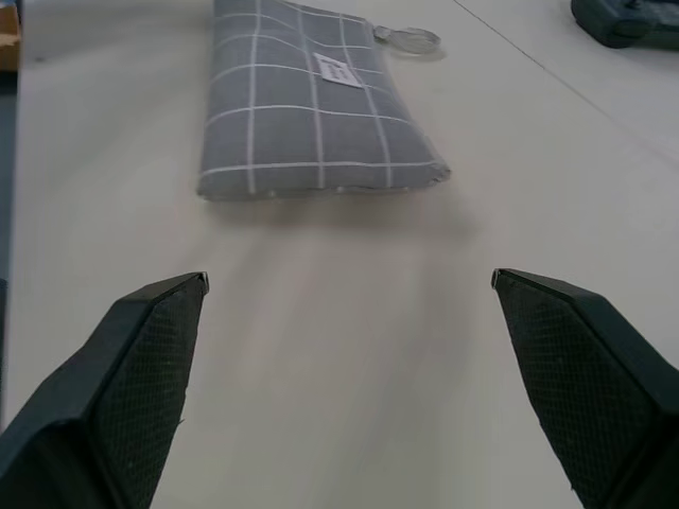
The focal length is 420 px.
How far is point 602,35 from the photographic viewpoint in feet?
1.386

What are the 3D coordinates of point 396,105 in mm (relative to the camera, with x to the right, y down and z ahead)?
(41, -96, 267)

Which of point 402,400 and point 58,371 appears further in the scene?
point 402,400

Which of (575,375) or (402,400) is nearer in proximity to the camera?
(575,375)

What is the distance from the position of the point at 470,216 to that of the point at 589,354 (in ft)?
0.585

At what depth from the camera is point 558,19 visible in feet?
1.580

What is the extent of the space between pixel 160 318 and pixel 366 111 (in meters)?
0.203

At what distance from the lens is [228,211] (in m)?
0.217

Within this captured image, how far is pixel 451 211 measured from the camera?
23.8 cm

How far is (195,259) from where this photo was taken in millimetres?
197

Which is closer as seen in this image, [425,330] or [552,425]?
[552,425]

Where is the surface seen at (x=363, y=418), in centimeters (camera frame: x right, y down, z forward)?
(1.1, 6.0, 15.2)

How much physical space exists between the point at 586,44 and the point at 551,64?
0.276 feet

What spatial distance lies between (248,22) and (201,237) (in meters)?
0.175

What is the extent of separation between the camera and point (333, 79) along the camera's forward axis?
10.36 inches

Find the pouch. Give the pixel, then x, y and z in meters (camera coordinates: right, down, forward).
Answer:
[310,106], at (-0.013, -0.084, 0.236)

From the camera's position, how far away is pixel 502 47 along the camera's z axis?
41.0 centimetres

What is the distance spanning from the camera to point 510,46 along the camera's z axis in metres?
0.414
